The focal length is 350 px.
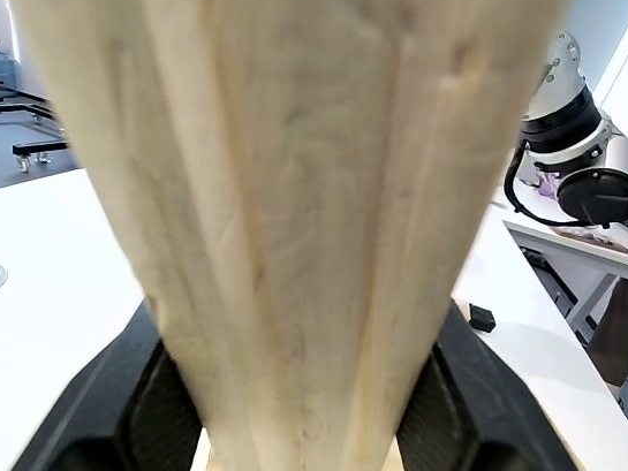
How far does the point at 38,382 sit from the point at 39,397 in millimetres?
12

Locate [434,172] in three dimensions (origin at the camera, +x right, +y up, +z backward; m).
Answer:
(0.016, 0.008, -0.047)

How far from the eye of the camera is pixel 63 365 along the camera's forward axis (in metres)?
0.236

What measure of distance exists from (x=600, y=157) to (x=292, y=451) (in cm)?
38.5

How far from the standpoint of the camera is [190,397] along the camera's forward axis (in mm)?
68

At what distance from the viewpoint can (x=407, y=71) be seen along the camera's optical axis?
0.139ft

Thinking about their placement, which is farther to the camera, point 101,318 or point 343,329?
point 101,318

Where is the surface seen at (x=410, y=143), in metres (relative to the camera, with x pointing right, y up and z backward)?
(0.012, 0.012, -0.046)

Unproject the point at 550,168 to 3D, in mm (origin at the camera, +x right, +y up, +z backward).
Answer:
(229, 65, -348)

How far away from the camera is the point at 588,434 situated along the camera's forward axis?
11.90 inches

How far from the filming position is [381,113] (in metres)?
0.044

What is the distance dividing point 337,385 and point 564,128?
1.176 feet

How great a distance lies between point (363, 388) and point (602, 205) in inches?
14.78

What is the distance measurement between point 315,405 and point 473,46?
0.195 ft

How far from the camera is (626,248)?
1057 millimetres

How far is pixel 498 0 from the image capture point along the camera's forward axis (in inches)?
1.53

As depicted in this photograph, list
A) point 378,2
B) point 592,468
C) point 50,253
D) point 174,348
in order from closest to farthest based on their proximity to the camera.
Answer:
point 378,2 < point 174,348 < point 592,468 < point 50,253

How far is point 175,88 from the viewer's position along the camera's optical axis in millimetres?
41

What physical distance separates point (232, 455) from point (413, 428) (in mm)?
40

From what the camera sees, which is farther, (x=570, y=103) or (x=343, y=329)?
(x=570, y=103)

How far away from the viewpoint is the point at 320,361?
0.189 ft

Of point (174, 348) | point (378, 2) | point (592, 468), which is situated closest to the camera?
point (378, 2)

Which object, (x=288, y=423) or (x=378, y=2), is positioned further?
(x=288, y=423)
